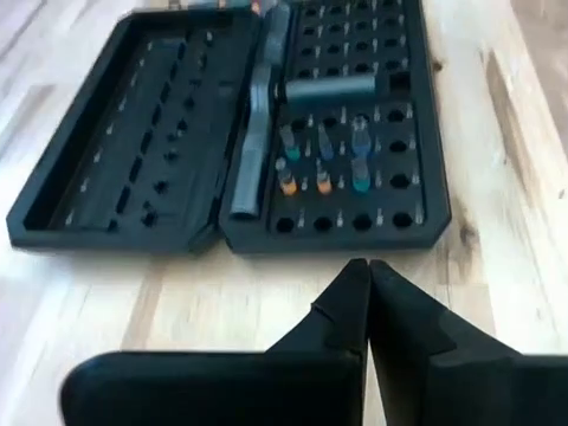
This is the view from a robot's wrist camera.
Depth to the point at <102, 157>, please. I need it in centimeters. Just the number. 20.3
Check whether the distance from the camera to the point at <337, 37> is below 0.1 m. No
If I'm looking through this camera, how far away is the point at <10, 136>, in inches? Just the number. 9.7
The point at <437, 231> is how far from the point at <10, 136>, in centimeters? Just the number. 25.0
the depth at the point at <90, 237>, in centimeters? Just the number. 17.3
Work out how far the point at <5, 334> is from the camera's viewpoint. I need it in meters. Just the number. 0.172
